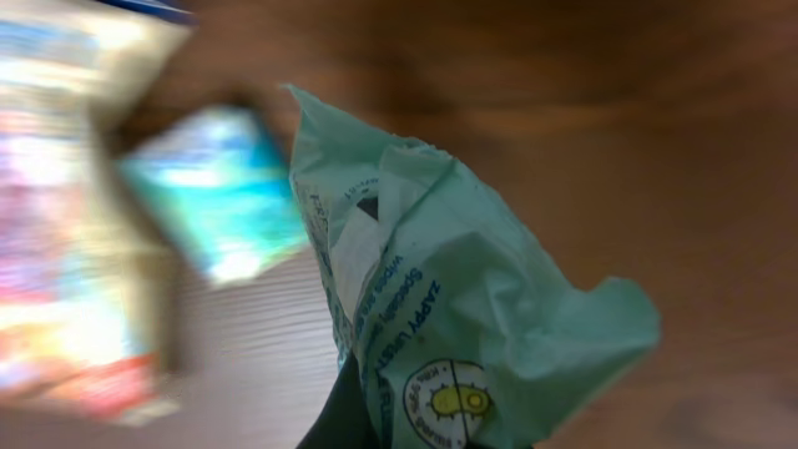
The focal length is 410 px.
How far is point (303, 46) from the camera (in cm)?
21.6
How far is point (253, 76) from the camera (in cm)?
21.7
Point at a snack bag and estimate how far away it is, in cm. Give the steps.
Position in the image: (206, 173)
Edge pixels: (178, 125), (265, 269)
Apparent size = sqrt((265 - 178)^2 + (269 - 125)^2) = 168 px
Real size: about 8.2 cm
Distance = focal length * real size / apparent size = 410 * 8.2 / 168 = 20.0 cm
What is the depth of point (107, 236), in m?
0.178
